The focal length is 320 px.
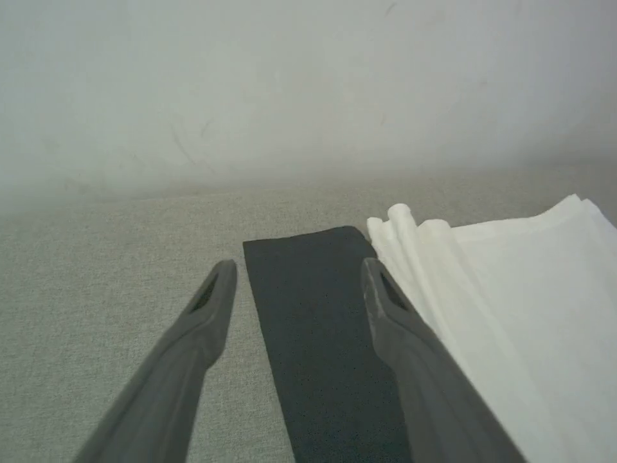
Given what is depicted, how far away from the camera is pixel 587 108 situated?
0.496 metres

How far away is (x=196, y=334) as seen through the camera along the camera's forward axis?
77 mm

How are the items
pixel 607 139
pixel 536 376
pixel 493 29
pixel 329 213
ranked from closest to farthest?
pixel 536 376, pixel 329 213, pixel 493 29, pixel 607 139

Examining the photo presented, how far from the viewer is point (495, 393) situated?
212mm

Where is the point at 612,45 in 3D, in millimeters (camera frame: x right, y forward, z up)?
(411, 409, 253)

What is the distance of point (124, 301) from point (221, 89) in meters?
0.275

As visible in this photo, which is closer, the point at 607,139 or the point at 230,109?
the point at 230,109

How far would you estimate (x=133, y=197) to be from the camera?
1.664 ft

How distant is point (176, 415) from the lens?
60mm

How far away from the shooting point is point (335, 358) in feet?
0.713

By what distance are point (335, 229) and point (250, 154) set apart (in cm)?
24.2

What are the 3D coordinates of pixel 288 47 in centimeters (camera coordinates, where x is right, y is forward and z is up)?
(-2.3, 36.3, 20.7)

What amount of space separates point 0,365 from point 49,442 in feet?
0.225

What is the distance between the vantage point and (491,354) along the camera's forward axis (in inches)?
9.06

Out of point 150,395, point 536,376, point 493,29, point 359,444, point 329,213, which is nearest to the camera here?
point 150,395

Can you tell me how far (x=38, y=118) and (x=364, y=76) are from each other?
1.321ft

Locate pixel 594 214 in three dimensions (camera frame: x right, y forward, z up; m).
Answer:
(0.327, 0.348, 0.020)

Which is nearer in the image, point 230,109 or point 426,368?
point 426,368

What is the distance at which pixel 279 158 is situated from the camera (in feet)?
1.619

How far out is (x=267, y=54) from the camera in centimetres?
36.6

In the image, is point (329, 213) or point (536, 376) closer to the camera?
point (536, 376)

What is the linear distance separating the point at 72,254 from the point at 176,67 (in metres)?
0.233

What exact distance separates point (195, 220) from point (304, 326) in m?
0.146
